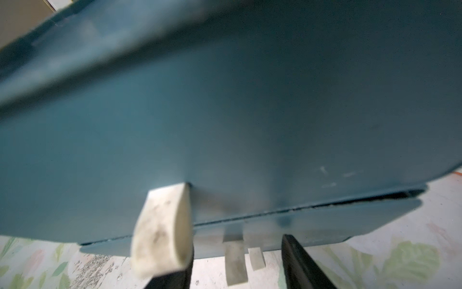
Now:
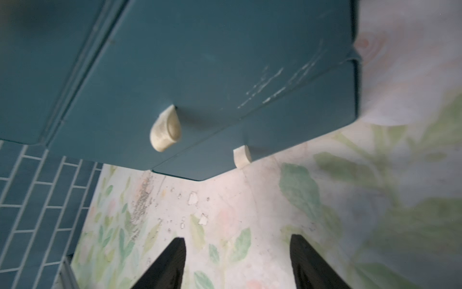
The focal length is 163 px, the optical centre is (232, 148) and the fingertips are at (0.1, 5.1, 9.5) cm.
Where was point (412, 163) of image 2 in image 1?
[378, 287]
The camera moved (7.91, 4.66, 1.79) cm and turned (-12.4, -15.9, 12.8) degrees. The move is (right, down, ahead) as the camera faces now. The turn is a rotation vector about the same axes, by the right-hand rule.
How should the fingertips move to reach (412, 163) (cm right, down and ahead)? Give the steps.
In image 1: (378, 287)
Lens distortion: small
Corrected for the turn = (378, 287) rotated by (12.4, 15.9, -12.8) degrees = (487, 227)
Parallax in x = 487 - 412 = 75 px
Pixels from centre = 487 - 232 = 255 px
Depth = (focal length * move right - pixels from centre * move ahead) / parallax = (163 * 7.91 - 255 * 1.79) / 75 = (1289.33 - 456.45) / 75 = 832.88 / 75 = 11.1 cm
Right of the camera = (x - centre x) * depth / focal length = (412 - 232) * 11.1 / 163 = 12.3 cm
Down from the camera = (y - centre y) * depth / focal length = (163 - 148) * 11.1 / 163 = 1.0 cm
From the fingertips = (right, down, depth) - fingertips = (12.3, 1.0, 11.1) - (0.1, 5.1, 9.5) = (12.2, -4.1, 1.6) cm
Is that point where the fingertips would close? no
